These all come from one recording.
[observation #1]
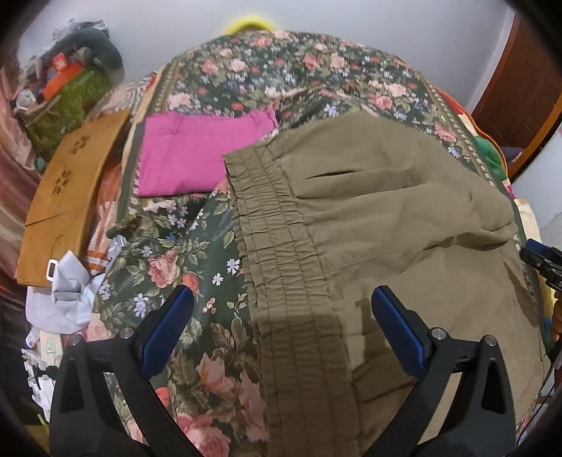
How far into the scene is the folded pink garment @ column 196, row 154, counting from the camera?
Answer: Approx. 31.7cm.
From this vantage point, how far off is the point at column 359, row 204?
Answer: Approx. 17.6cm.
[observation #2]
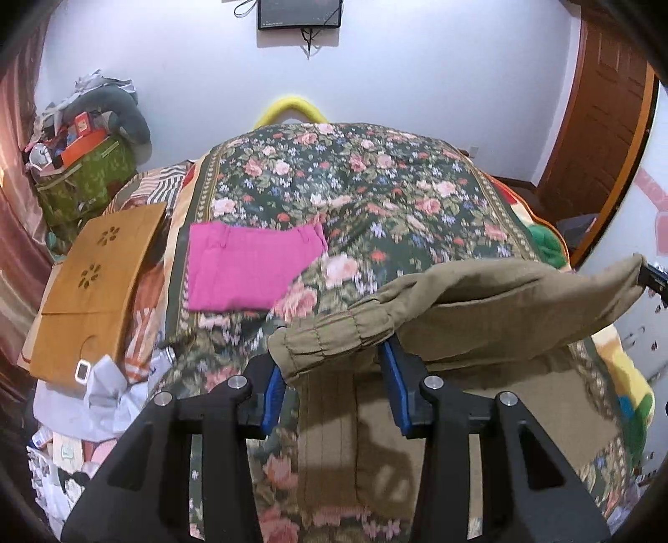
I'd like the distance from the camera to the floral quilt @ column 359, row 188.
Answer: Approx. 57.4cm.
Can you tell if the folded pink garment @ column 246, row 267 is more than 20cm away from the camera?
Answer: Yes.
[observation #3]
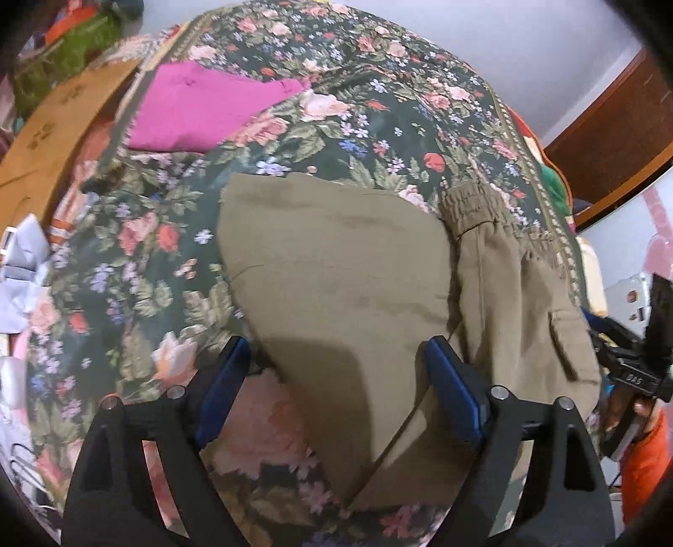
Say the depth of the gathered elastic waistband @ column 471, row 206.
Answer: Approx. 16.7cm.
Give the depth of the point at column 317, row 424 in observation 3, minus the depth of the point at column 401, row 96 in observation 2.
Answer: -112.0cm.
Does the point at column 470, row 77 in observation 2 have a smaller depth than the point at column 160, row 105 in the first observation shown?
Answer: No.
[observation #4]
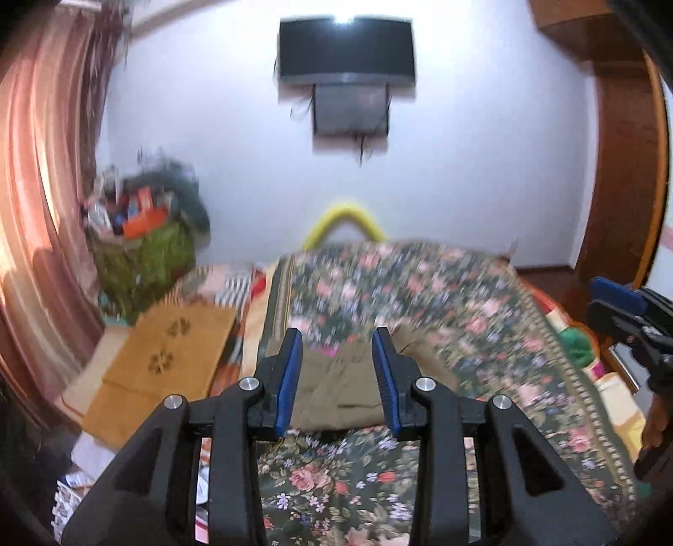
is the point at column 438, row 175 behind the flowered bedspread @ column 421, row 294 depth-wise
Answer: Yes.
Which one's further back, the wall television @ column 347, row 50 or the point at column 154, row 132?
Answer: The point at column 154, row 132.
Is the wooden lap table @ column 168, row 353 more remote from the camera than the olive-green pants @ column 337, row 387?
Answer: Yes.
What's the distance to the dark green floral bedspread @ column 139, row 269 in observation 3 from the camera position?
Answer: Approx. 14.4cm.
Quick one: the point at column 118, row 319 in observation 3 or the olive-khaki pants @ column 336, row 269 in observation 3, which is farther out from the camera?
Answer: The point at column 118, row 319 in observation 3.
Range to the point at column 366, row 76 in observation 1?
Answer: Approx. 42.1cm.
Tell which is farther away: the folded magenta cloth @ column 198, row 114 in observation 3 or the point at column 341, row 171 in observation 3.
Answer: The folded magenta cloth @ column 198, row 114 in observation 3.
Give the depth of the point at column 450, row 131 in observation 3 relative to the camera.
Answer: Approx. 29.1cm.
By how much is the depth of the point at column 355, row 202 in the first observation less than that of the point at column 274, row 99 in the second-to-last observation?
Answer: 13.0cm.
